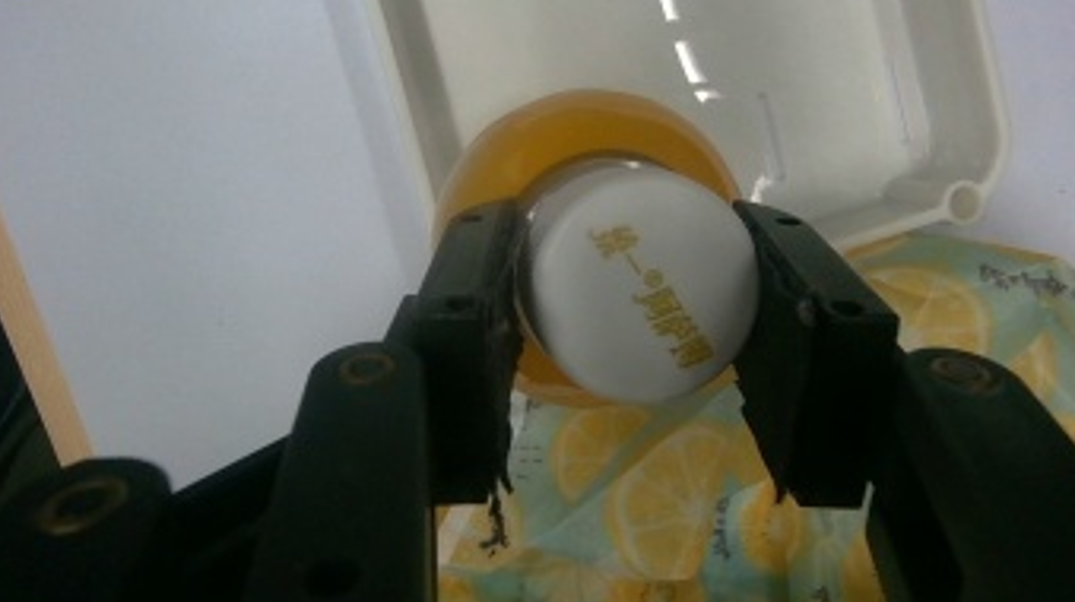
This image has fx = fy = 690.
the white cap span across (millimeters): 32
